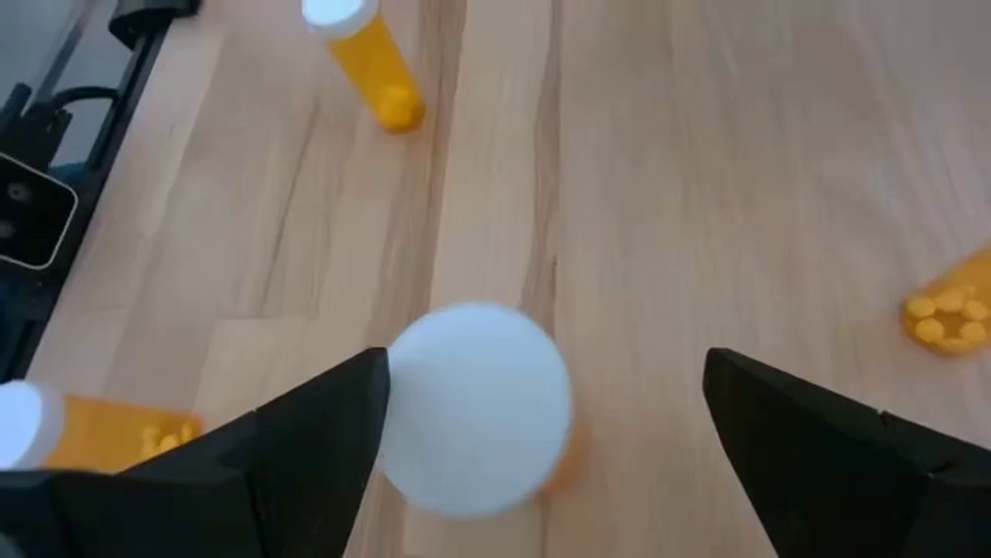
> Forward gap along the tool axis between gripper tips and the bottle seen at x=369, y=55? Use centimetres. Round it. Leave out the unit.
11
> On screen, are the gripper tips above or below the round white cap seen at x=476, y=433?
above
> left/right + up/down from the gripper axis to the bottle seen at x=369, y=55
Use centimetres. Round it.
left: 6 / up: 7
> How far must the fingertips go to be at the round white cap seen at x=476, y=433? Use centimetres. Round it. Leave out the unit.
2
